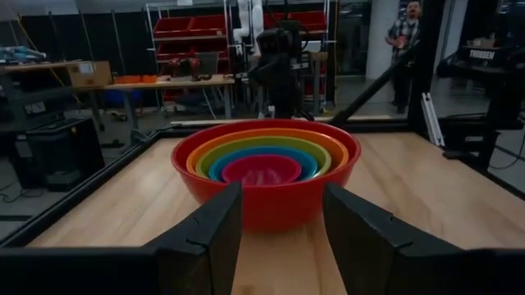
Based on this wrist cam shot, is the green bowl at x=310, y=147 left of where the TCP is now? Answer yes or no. no
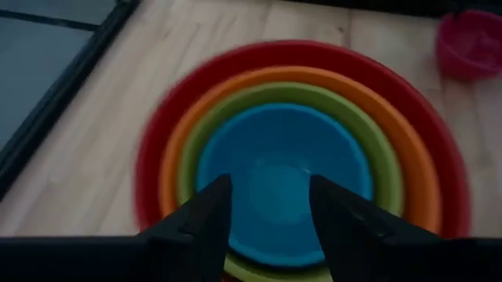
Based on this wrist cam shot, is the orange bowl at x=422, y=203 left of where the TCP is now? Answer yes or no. no
